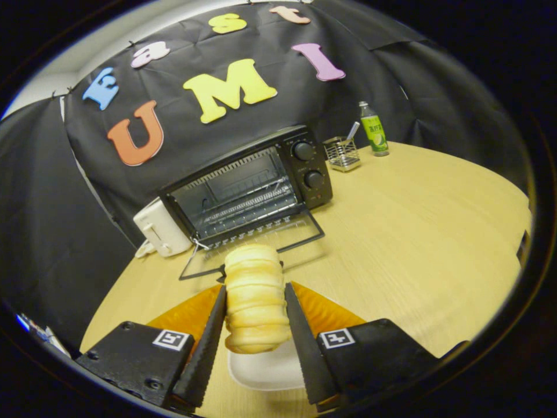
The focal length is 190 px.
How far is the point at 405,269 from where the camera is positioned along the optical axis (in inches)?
7.35

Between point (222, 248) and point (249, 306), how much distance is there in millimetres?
299

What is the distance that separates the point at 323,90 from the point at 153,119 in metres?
0.775

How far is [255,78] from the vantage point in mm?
647

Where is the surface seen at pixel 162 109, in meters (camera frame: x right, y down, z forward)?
(-0.502, -0.531, 0.629)

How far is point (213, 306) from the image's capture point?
0.102 meters

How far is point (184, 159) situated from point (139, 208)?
37.2 centimetres

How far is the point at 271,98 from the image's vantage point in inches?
26.65

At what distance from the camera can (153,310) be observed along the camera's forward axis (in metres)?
0.254

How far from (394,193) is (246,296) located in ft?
1.199

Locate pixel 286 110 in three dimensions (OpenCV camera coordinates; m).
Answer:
(0.047, -0.472, 0.693)

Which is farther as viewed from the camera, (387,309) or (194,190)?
(194,190)

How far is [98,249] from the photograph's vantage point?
57.9 centimetres

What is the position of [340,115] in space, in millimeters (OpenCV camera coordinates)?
(288, -476, 726)

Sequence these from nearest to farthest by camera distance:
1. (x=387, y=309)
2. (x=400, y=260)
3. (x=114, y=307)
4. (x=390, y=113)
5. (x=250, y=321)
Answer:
1. (x=250, y=321)
2. (x=387, y=309)
3. (x=400, y=260)
4. (x=114, y=307)
5. (x=390, y=113)

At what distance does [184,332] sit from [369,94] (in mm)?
1091

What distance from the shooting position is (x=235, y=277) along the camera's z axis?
13.2 cm

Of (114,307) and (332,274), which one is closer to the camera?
(332,274)

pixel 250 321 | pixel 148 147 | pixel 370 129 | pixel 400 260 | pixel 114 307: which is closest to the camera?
pixel 250 321

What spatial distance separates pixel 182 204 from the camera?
36.6 cm

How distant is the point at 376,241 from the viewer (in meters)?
0.252

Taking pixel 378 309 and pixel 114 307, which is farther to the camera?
pixel 114 307

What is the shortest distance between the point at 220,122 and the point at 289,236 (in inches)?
25.06
